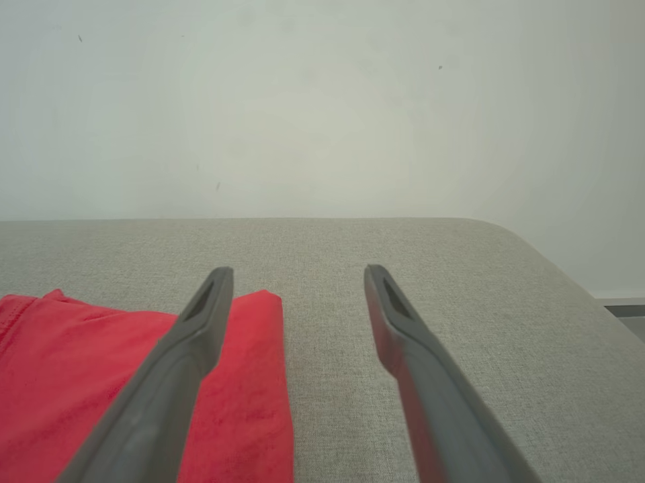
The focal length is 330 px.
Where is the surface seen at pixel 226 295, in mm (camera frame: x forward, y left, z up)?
(99, 29, -17)

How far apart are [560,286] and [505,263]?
59 millimetres

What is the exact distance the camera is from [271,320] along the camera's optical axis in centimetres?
23.2

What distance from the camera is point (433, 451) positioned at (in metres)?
0.06

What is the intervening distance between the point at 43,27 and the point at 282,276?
558mm

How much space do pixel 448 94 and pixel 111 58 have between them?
547mm

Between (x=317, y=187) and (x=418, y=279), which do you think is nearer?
(x=418, y=279)

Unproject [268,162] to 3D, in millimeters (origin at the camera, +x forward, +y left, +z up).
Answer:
(607, 98, 142)

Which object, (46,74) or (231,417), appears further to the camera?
(46,74)

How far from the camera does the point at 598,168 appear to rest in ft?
2.11

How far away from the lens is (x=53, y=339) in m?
0.21

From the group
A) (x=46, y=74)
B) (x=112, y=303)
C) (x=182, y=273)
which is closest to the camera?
(x=112, y=303)

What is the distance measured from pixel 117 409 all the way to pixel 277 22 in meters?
0.58

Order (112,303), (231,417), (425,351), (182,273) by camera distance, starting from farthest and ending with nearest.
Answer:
(182,273) → (112,303) → (231,417) → (425,351)

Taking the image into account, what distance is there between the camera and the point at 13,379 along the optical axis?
0.610 ft

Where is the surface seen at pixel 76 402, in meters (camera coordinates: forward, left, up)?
(0.174, 0.141, -0.092)

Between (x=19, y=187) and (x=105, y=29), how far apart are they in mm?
341

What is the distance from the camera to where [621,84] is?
1.896 ft

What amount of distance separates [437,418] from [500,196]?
68.8 centimetres

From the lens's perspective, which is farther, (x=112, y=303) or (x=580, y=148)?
(x=580, y=148)

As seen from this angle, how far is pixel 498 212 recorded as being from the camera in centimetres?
67.4

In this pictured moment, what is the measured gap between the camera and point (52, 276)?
32.3 cm

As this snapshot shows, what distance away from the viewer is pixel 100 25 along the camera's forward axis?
504 mm
